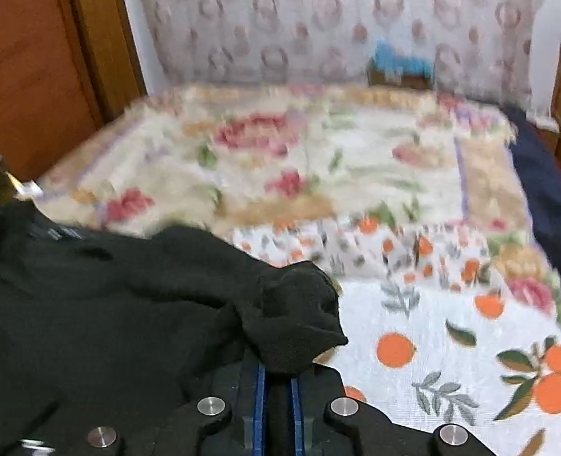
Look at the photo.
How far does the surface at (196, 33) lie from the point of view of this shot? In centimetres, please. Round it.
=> Depth: 171 centimetres.
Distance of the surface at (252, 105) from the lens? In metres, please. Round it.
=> Roughly 1.04 metres.
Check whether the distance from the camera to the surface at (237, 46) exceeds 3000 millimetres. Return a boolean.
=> false
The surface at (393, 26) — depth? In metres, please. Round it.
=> Estimated at 1.47 metres.
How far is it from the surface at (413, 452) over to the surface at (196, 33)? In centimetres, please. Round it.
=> Somewhere around 205 centimetres.
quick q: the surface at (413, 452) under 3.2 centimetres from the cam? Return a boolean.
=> false
